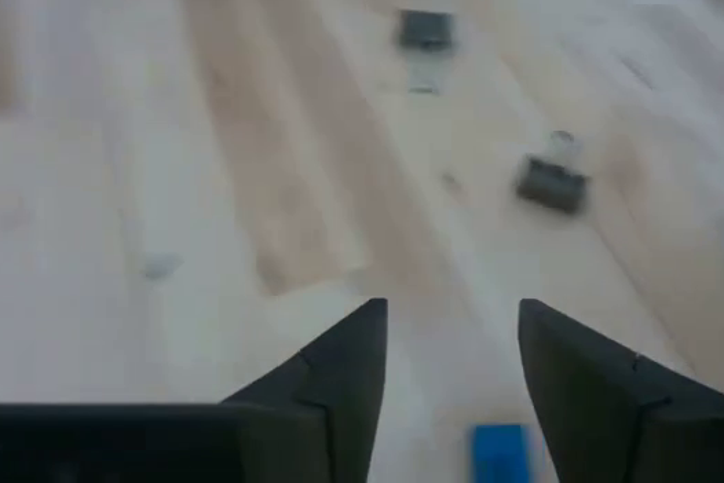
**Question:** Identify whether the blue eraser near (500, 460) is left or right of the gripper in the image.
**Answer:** right

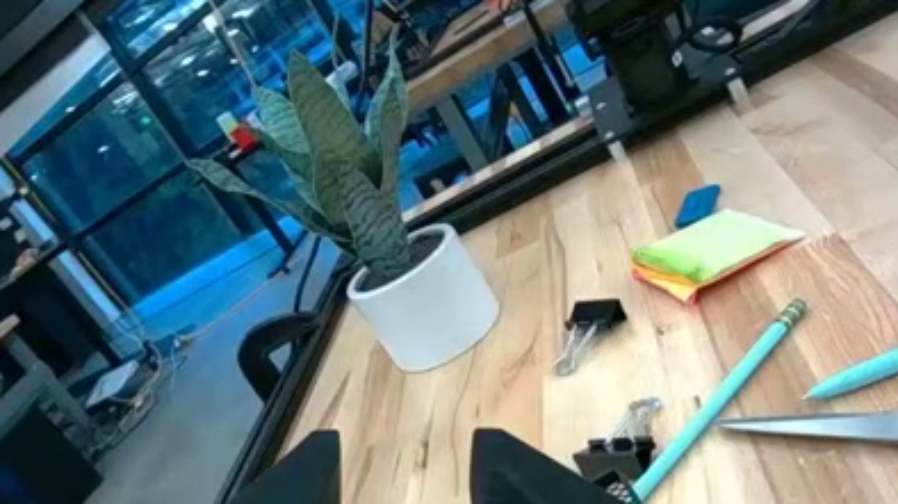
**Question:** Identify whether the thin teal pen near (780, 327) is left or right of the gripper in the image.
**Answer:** right

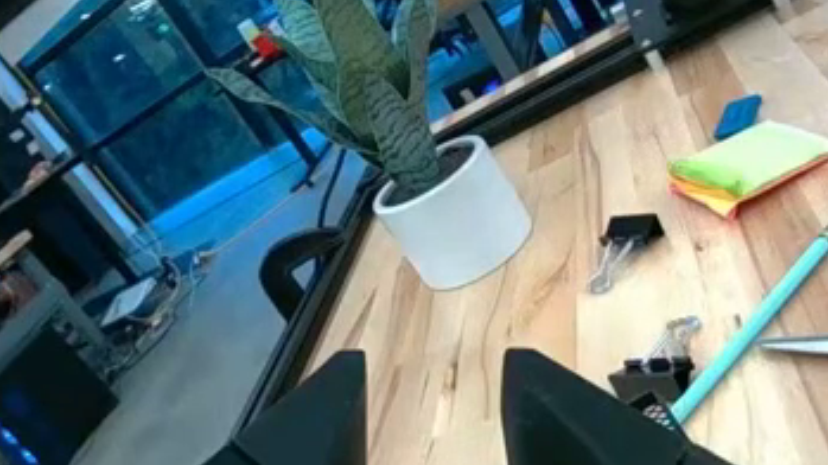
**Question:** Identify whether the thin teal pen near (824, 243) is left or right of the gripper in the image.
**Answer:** right

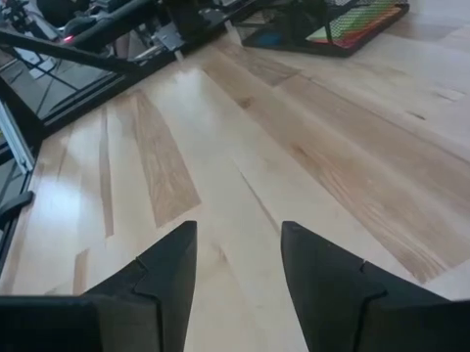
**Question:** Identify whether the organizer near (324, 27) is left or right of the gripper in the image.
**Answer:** right

